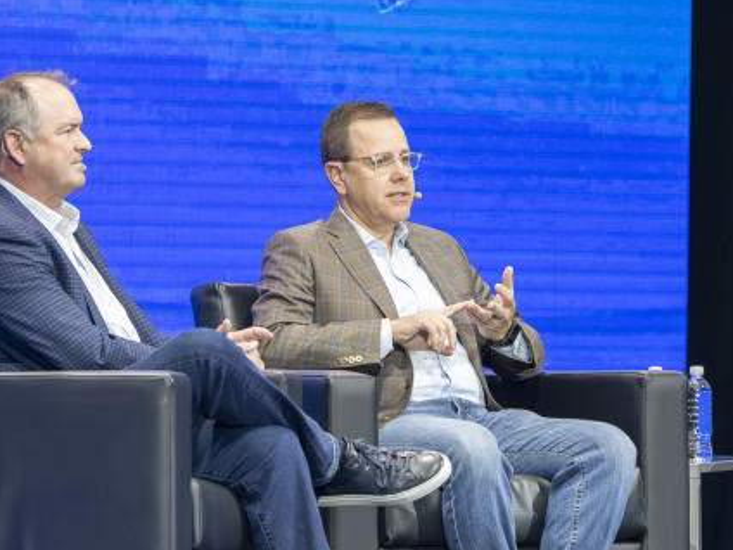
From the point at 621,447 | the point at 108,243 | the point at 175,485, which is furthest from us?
the point at 108,243

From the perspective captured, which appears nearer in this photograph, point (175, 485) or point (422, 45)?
point (175, 485)

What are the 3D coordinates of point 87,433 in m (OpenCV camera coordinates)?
(-0.43, 0.25, 5.58)

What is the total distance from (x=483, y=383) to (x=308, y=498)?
1.45 m

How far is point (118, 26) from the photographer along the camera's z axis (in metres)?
9.61

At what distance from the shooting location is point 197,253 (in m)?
9.73

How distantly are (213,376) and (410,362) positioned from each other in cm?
127

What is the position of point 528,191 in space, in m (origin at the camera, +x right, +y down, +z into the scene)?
(0.46, -0.24, 10.27)

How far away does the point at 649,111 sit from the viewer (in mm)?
10399

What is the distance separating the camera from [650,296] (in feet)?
34.1

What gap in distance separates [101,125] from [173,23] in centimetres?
35

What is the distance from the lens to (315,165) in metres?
9.93

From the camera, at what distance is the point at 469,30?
1015 centimetres

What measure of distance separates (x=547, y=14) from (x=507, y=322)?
128 inches

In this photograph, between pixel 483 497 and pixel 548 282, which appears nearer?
pixel 483 497

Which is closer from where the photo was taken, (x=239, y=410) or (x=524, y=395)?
(x=239, y=410)

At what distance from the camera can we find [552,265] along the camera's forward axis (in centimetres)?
1029

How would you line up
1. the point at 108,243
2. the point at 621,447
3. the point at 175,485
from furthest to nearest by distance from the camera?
the point at 108,243 → the point at 621,447 → the point at 175,485

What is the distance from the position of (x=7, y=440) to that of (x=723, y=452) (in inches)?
222

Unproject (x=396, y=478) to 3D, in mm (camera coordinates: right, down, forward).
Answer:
(52, 349, 6155)

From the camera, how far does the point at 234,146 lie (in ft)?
32.1

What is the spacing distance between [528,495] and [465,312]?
679 millimetres

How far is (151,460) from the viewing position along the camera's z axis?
5.55m
